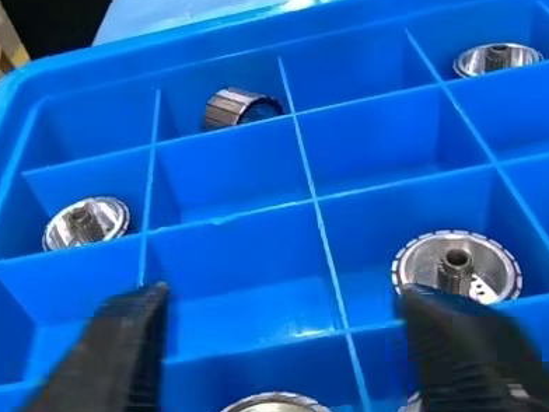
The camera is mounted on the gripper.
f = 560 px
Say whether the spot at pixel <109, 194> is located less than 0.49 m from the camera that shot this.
yep
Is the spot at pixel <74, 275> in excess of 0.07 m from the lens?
yep
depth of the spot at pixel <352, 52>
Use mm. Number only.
222
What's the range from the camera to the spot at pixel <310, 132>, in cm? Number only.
19.9
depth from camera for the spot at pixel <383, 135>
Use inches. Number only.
8.0
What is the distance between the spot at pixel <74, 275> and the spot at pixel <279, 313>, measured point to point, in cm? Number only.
6.6
